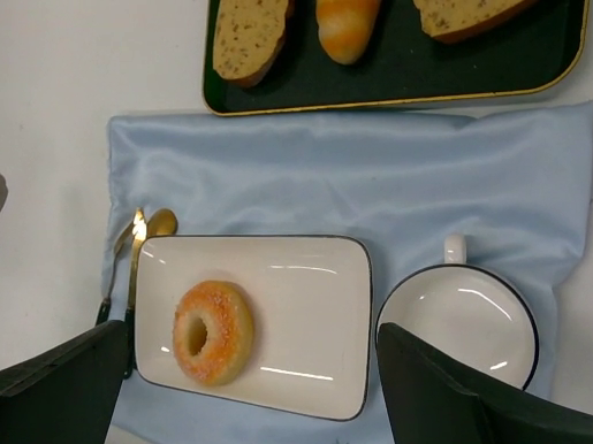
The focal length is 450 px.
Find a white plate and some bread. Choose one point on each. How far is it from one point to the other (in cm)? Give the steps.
White plate: pixel (305, 284), depth ≈ 39.5 cm
Bread: pixel (251, 25), depth ≈ 41.0 cm
Offset in the image plane ≈ 24.1 cm
Depth offset = 41.0 - 39.5 = 1.5 cm
Distance = sqrt(offset in the image plane^2 + depth offset^2) = sqrt(24.1^2 + 1.5^2) = 24.1 cm
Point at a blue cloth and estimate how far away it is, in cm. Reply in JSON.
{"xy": [397, 181], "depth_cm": 36.4}
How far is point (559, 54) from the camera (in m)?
0.32
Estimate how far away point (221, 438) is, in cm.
45.5
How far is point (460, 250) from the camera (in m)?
0.31
